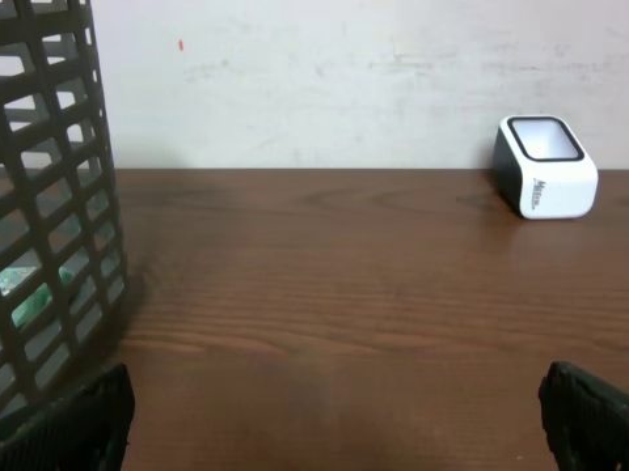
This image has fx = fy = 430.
Centering the tool tip on the grey lattice basket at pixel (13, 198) calls for a sideways translation of 0.157 m to the left.
Only counting the approach direction, the grey lattice basket is forward of the fingertip plane by 0.124 m.
